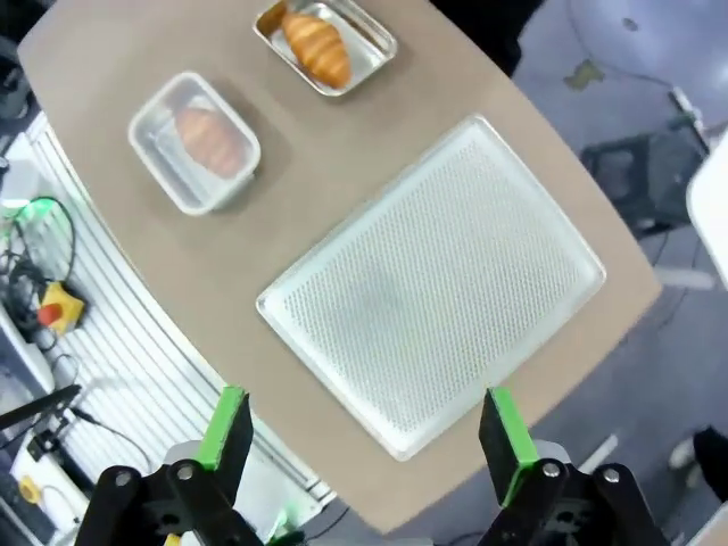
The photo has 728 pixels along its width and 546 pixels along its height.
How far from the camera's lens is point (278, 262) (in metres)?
0.548

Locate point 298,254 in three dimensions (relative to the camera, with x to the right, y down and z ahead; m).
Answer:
(-0.089, -0.035, 0.547)

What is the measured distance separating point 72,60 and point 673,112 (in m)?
2.160

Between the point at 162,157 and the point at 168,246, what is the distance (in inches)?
5.15

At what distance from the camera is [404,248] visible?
54.3 cm

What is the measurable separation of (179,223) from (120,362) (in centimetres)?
35.4

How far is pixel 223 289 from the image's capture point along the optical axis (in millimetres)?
551

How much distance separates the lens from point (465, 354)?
0.547 m

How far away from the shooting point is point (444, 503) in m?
1.487

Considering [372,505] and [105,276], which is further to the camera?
[105,276]

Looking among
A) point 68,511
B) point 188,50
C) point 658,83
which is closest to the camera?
point 188,50

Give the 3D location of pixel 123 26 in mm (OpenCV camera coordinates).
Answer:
(-424, -445, 534)

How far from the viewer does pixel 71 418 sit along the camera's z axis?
69.5 cm

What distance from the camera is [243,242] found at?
1.798 feet

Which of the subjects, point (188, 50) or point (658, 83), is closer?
point (188, 50)

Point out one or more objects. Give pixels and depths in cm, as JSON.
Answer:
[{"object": "tray", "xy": [432, 284], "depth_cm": 54.5}]

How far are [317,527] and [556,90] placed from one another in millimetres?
2037

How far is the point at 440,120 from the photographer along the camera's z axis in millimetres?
537
